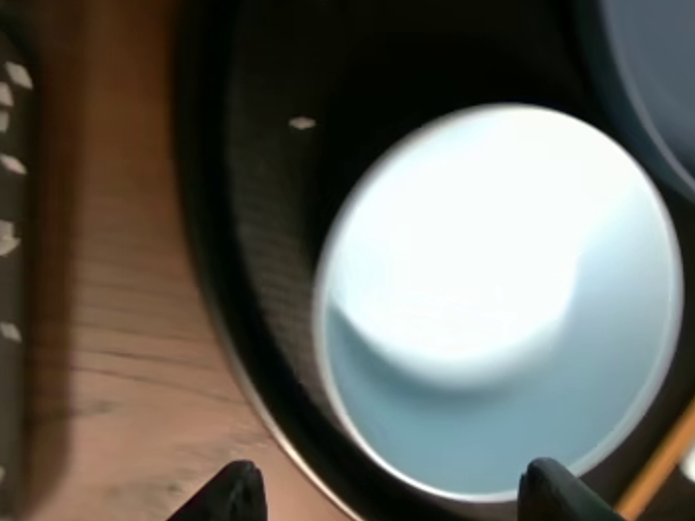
The estimated depth of pixel (254, 206) from the camera is 8.5 inches.
The estimated depth of pixel (194, 312) from the camera is 8.7 inches.
The estimated depth of pixel (334, 362) from the camera is 7.7 inches.
The estimated depth of pixel (318, 76) from the camera is 8.5 inches.
The estimated depth of pixel (158, 334) from the camera is 8.6 inches.
The estimated depth of pixel (60, 380) from the camera is 8.4 inches.
The actual distance between pixel (334, 362) and pixel (574, 394) is close to 3.5 inches.
